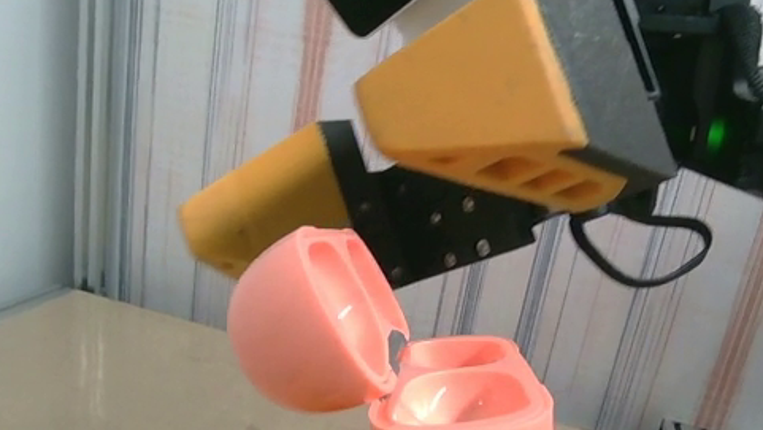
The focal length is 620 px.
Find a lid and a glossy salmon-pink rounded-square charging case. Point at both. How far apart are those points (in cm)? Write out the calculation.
Lid: pixel (318, 326), depth ≈ 7.0 cm
Glossy salmon-pink rounded-square charging case: pixel (459, 405), depth ≈ 7.3 cm
Gap in the image plane ≈ 1.9 cm
Depth gap = 7.3 - 7.0 = 0.3 cm
Distance = √(gap in the image plane² + depth gap²) = √(1.9² + 0.3²) = 1.9 cm
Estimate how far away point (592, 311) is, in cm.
69.7
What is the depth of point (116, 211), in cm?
76.9
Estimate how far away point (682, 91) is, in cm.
25.7
